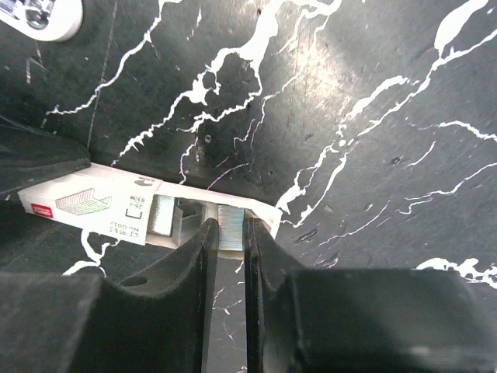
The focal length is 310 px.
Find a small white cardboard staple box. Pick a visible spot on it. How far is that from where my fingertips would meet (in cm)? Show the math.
Where the fingertips would meet: at (232, 223), depth ~ 14.9 cm
Small white cardboard staple box: at (102, 200), depth ~ 13.2 cm
Ahead = object depth - fingertip depth = 13.2 - 14.9 = -1.7 cm
Right of the fingertips ~ -5.5 cm
Down from the fingertips ~ -1.2 cm
Straight-line distance = sqrt(ahead**2 + right**2 + down**2) = sqrt((-1.7)**2 + (-5.5)**2 + (-1.2)**2) = 5.9 cm
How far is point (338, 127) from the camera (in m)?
0.14
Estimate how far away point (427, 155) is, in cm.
14.2
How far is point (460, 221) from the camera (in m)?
0.16
